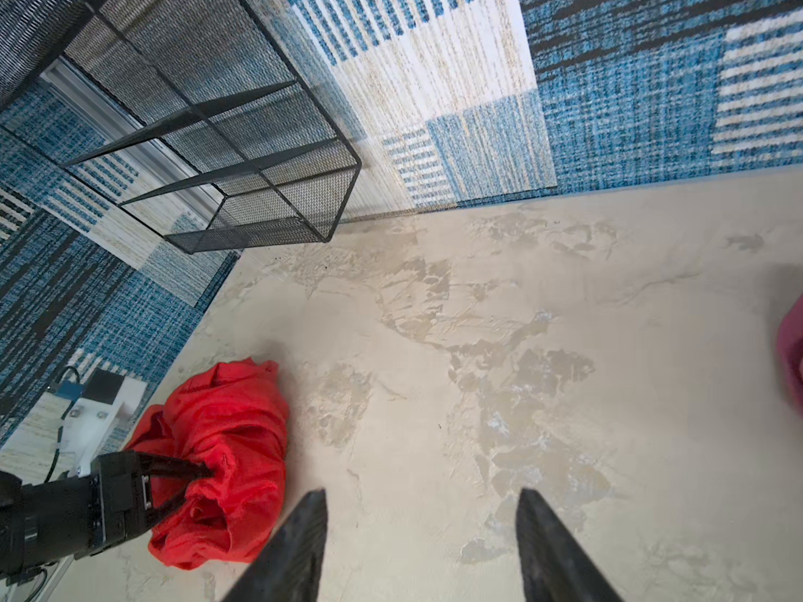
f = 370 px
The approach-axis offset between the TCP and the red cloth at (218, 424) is 8.7 in.
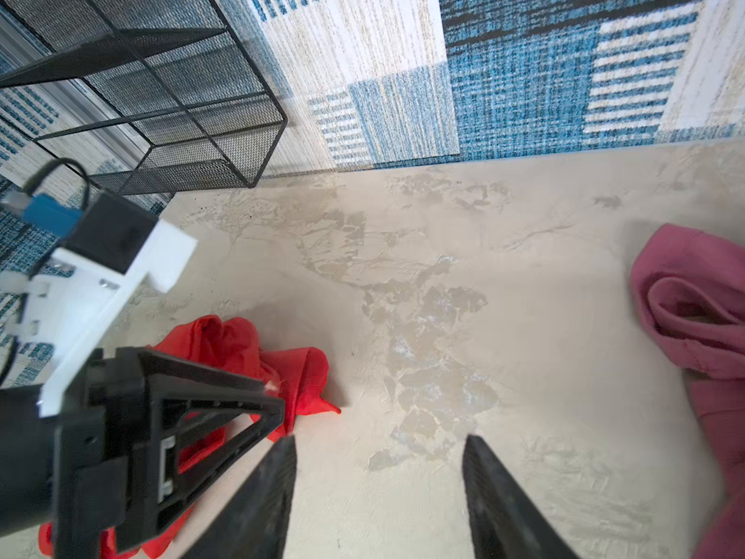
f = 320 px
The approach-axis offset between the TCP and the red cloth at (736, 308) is 4.1 in.
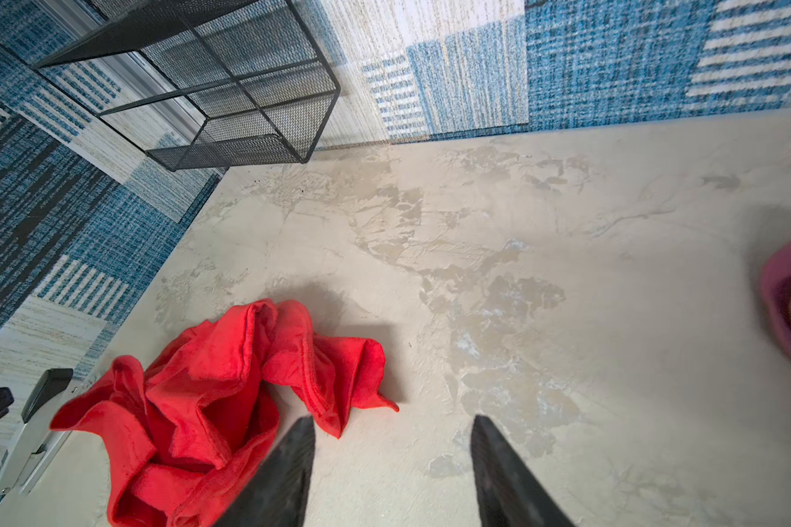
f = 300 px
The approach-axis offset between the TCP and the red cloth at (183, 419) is 4.3 in.
